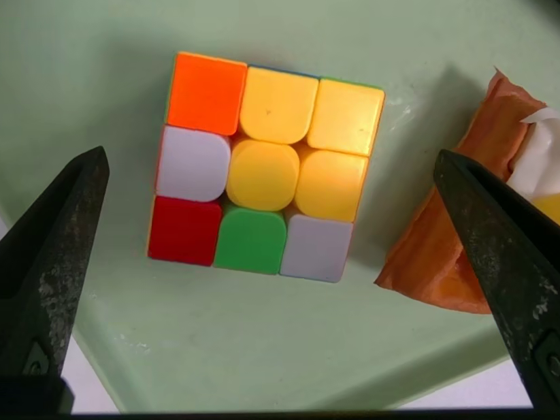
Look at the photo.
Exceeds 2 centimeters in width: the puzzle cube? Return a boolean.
True
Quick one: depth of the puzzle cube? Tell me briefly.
About 11.6 centimeters from the camera.
